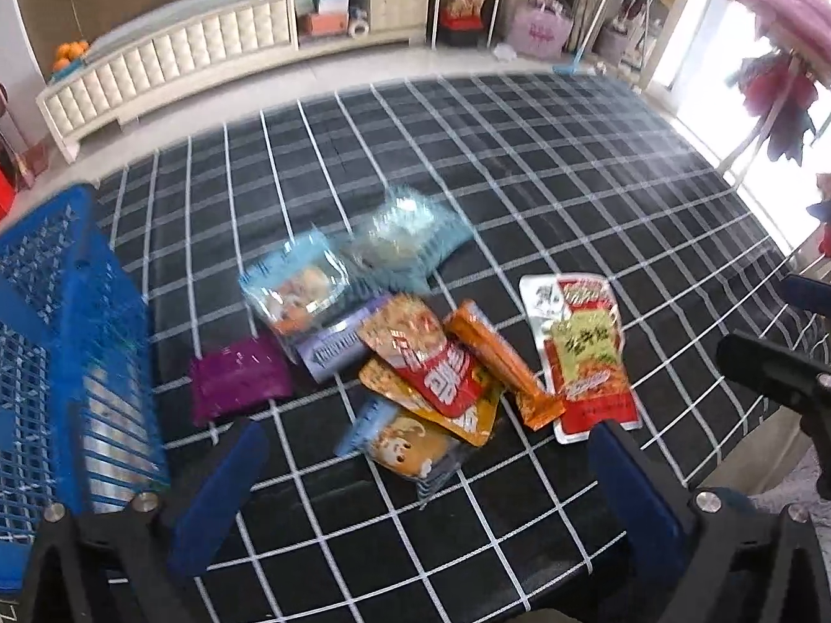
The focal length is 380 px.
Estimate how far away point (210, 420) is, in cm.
23.2
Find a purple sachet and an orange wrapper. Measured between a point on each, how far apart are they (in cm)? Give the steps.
Purple sachet: at (248, 372), depth ≈ 24.7 cm
Orange wrapper: at (468, 325), depth ≈ 26.1 cm
Difference in the image plane ≈ 15.9 cm
Depth difference = 26.1 − 24.7 = 1.4 cm
Distance = √(difference in the image plane² + depth difference²) = √(15.9² + 1.4²) = 16.0 cm
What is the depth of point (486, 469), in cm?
23.3
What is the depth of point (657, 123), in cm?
49.2
